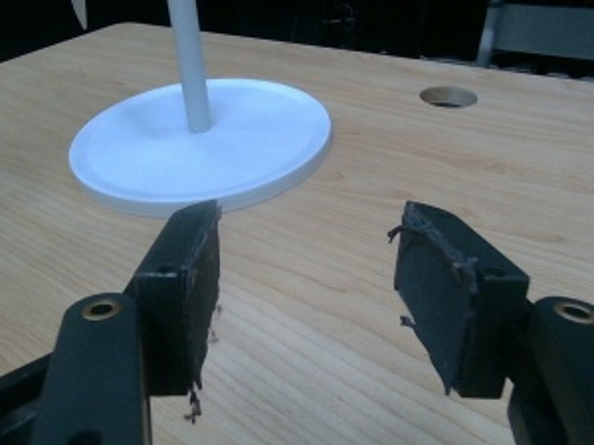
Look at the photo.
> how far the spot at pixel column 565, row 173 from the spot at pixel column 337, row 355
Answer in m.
0.213m
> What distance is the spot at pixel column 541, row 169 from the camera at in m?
0.303m
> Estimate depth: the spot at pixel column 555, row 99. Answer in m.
0.386m
